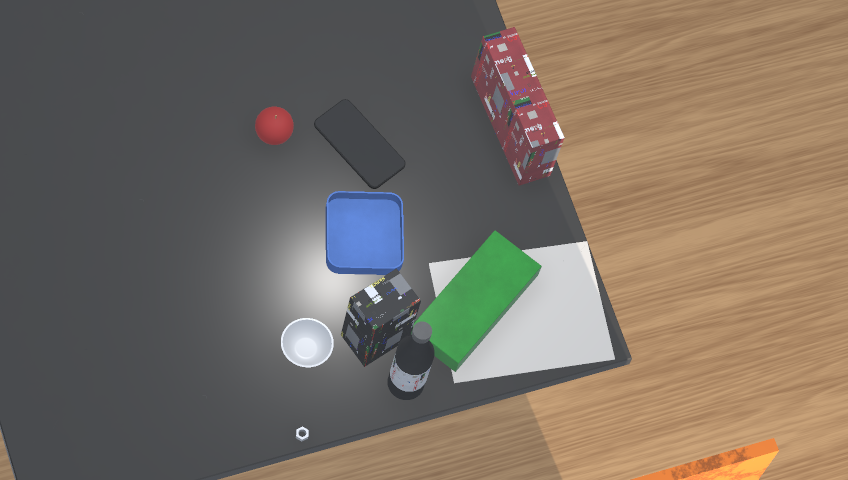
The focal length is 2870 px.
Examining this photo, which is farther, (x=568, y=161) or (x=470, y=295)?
(x=568, y=161)

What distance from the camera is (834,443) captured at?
537.4 cm

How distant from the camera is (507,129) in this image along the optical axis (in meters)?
4.75

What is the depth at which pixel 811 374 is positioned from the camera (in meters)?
5.42

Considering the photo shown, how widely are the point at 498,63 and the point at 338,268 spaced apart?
0.43m

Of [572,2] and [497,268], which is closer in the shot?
[497,268]

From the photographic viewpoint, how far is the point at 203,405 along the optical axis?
180.12 inches

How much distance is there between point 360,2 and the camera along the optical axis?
489.4cm

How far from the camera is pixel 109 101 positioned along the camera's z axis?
4765mm

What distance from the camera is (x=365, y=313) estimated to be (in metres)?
4.49

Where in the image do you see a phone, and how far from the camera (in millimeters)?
(359, 144), 4779 millimeters

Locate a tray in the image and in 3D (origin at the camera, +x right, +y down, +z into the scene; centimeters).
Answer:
(364, 232), at (-9.8, -1.2, 472.3)

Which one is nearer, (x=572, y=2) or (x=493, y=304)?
(x=493, y=304)

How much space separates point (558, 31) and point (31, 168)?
1344 mm

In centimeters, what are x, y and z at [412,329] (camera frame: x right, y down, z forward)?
(-1.9, 14.4, 463.0)

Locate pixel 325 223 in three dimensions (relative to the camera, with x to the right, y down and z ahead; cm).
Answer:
(-16.2, -2.7, 472.3)

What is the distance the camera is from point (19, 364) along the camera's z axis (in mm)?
4566

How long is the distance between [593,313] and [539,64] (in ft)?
3.33

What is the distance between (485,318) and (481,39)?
530mm
